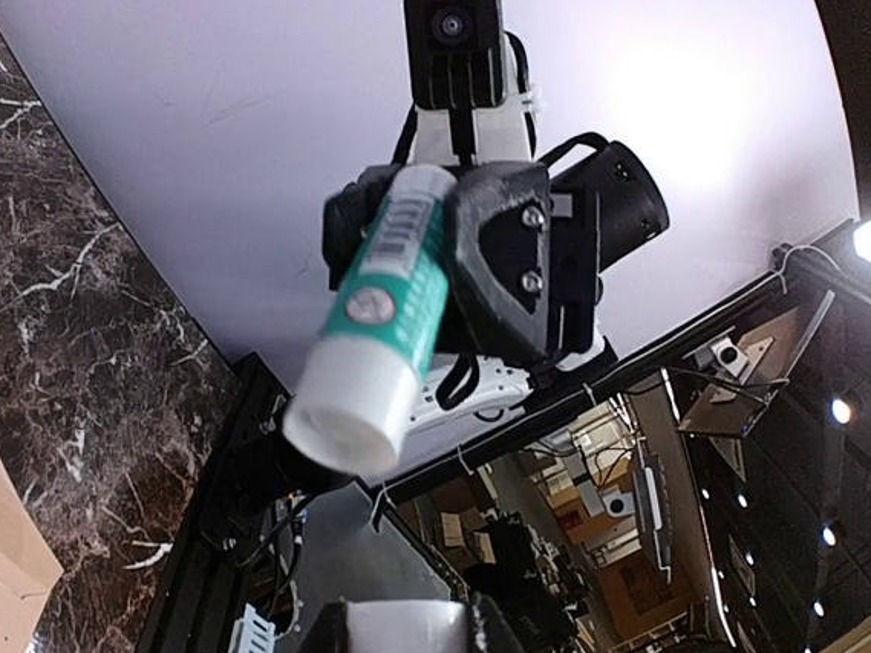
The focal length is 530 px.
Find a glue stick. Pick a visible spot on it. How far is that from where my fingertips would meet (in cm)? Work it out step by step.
Where the fingertips would meet: pixel (408, 620), depth ≈ 9.2 cm
Glue stick: pixel (349, 413), depth ≈ 8.6 cm
Forward = object depth − fingertip depth = 8.6 − 9.2 = -0.6 cm
Right of the fingertips ≈ -1.0 cm
Down from the fingertips ≈ -4.2 cm
Straight-line distance = √(forward² + right² + down²) = √((-0.6)² + (-1.0)² + (-4.2)²) = 4.4 cm
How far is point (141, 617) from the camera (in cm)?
29.9
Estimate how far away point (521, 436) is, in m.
0.721
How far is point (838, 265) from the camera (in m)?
0.514
